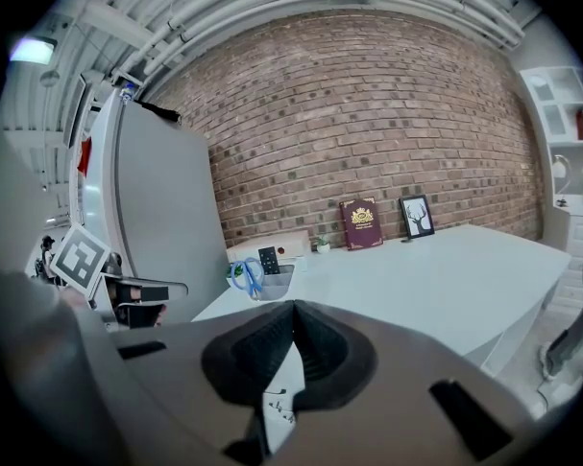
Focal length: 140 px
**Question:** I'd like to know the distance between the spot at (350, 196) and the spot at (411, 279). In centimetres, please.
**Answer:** The distance of the spot at (350, 196) from the spot at (411, 279) is about 46.7 centimetres.

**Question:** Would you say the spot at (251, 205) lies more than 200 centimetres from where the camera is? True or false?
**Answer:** false

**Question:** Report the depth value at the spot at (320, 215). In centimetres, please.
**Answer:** From the lens, the spot at (320, 215) is about 71.6 centimetres away.

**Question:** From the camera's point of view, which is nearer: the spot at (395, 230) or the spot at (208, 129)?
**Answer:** Of the two, the spot at (395, 230) and the spot at (208, 129), the one nearest the camera is the spot at (395, 230).

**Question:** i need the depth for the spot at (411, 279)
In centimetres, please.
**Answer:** The spot at (411, 279) appears at a camera distance of 31.9 centimetres.

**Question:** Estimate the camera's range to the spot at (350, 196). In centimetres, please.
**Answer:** The distance between the lens and the spot at (350, 196) is 66.6 centimetres.

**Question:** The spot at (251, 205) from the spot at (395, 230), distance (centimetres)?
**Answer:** In the real scene, the spot at (251, 205) and the spot at (395, 230) are separated by 78.1 centimetres, point to point.

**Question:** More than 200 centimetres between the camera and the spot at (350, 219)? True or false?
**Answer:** false

